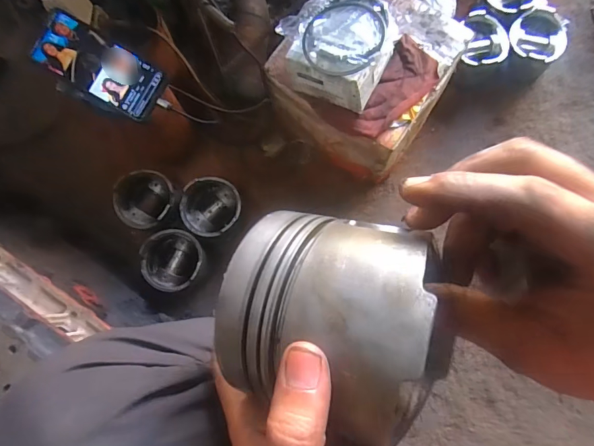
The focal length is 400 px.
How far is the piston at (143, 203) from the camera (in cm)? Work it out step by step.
Edge pixels: (112, 199), (174, 199)
Real size parallel to the image plane ≈ 9.9 cm
Size in pixels = 174 - 112 = 62 px
Distance = focal length · real size / size in pixels = 400 · 9.9 / 62 = 63.9 cm
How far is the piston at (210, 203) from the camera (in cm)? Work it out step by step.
Edge pixels: (179, 207), (241, 207)
Real size parallel to the image plane ≈ 10.2 cm
Size in pixels = 241 - 179 = 62 px
Distance = focal length · real size / size in pixels = 400 · 10.2 / 62 = 65.8 cm
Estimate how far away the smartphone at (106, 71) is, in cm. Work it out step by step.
Edge pixels: (40, 35), (155, 105)
Real size parallel to the image plane ≈ 17.2 cm
Size in pixels = √((155 - 40)² + (105 - 35)²) = 135 px
Distance = focal length · real size / size in pixels = 400 · 17.2 / 135 = 51.0 cm
